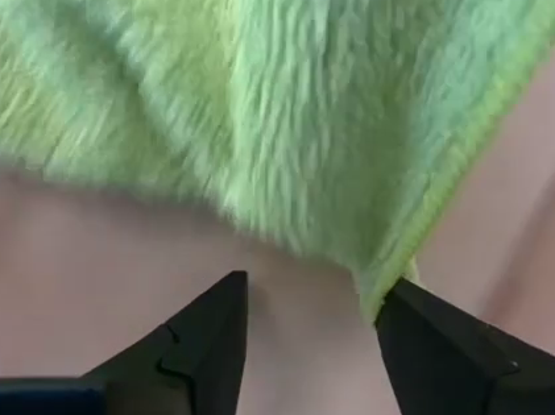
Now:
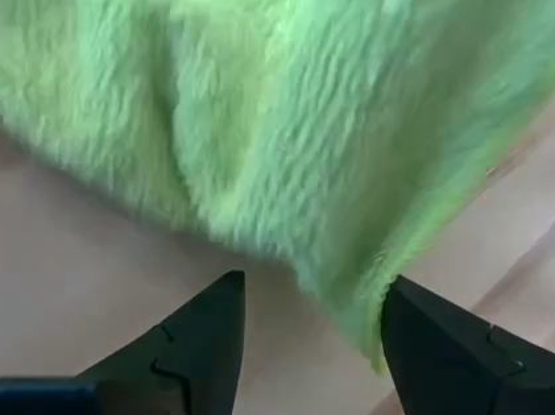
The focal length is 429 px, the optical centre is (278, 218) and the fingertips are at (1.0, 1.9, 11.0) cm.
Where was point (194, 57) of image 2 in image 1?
[135, 27]
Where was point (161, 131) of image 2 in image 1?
[146, 115]
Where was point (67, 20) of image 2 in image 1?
out of view
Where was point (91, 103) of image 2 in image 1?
[70, 106]
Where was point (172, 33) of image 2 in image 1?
[96, 10]
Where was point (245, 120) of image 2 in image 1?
[223, 76]
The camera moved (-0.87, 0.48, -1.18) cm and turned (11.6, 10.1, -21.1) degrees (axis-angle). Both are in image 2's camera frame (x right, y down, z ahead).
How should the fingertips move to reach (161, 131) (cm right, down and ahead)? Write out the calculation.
Match in image 1: (146, 115)
Lens distortion: small
Corrected for the turn = (146, 115) rotated by (-11.6, -10.1, 21.1) degrees = (99, 143)
Shift in x = 99 - 161 = -62 px
Pixels from centre = 99 - 278 = -179 px
Depth = (focal length * move right - pixels from centre * move ahead) / shift = (429 * (-0.87) - (-179) * (-1.18)) / (-62) = (-373.23 - 211.22) / (-62) = -584.45 / (-62) = 9.4 cm
Right of the camera = (x - centre x) * depth / focal length = (161 - 278) * 9.4 / 429 = -2.6 cm
Down from the camera = (y - centre y) * depth / focal length = (131 - 218) * 9.4 / 429 = -1.9 cm
Offset = (right, down, depth) - fingertips = (-2.6, -1.9, 9.4) - (1.0, 1.9, 11.0) = (-3.6, -3.8, -1.6) cm
If I closed now, would that point be between the fingertips? no
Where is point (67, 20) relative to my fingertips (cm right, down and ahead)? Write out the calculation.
Match in image 1: out of view, so can't triangulate
Depth by eye: about 9.0 cm
Right of the camera = (x - centre x) * depth / focal length = (67 - 278) * 9.0 / 429 = -4.4 cm
Down from the camera = (y - centre y) * depth / focal length = (20 - 218) * 9.0 / 429 = -4.2 cm
Offset = (right, down, depth) - fingertips = (-4.4, -4.2, 9.0) - (1.0, 1.9, 11.0) = (-5.4, -6.1, -2.0) cm
If I closed now, would that point be between the fingertips? no
